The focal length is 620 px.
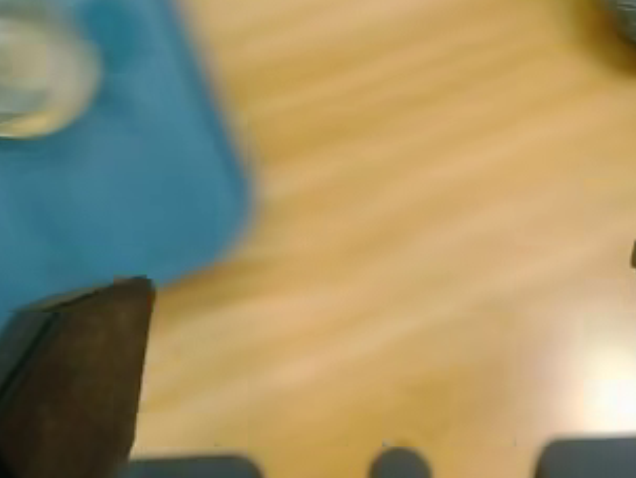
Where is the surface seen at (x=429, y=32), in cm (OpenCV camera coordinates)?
(5.7, -10.4, 32.6)

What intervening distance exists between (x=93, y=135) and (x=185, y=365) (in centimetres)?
12.0

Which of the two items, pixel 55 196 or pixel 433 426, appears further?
pixel 55 196

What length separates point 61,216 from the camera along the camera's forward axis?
1.017 ft

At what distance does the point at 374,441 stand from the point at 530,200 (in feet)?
0.451

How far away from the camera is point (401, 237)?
29.7 cm

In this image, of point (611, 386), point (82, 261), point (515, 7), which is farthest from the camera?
point (515, 7)

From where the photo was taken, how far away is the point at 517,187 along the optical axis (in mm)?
300

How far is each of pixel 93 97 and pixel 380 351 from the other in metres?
0.184

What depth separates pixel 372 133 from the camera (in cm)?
31.3

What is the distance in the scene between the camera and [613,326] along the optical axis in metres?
0.277

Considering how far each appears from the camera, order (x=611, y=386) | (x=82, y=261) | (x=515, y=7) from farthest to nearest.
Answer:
(x=515, y=7) → (x=82, y=261) → (x=611, y=386)

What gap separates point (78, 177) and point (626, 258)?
0.863ft

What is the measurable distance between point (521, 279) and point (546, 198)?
0.043 meters

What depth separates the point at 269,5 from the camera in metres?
0.336

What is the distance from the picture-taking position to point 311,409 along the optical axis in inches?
10.93

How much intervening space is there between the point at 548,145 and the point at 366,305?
0.121 metres

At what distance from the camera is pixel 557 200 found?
296 millimetres

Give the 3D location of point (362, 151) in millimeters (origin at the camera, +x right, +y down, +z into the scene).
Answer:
(22, -42, 311)

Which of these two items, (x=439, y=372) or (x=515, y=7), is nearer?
(x=439, y=372)

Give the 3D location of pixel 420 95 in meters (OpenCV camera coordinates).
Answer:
(0.052, -0.071, 0.317)

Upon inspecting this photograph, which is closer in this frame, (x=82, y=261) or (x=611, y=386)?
(x=611, y=386)

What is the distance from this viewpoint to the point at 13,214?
0.312 meters
